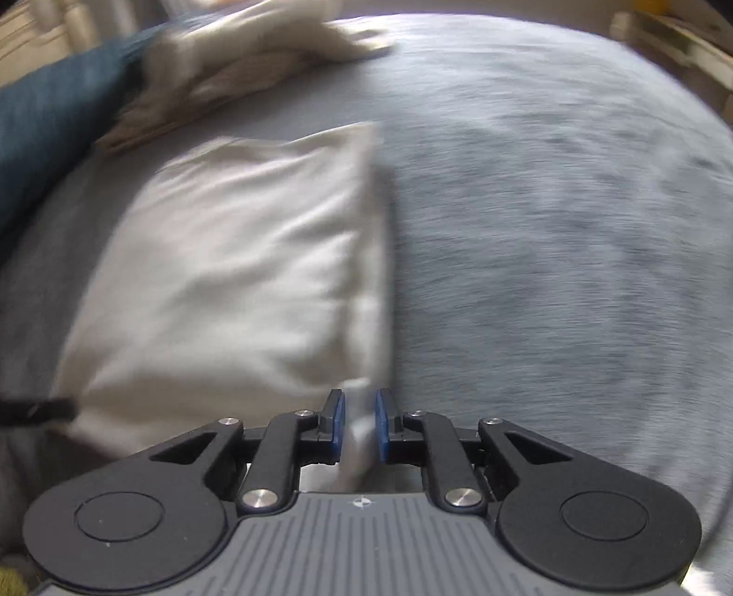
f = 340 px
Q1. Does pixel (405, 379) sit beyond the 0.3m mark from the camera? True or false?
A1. false

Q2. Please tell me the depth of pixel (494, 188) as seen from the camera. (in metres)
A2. approx. 0.26m

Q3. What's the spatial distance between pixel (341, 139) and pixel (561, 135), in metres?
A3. approx. 0.23m

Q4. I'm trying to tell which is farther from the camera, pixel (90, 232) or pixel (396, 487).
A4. pixel (90, 232)

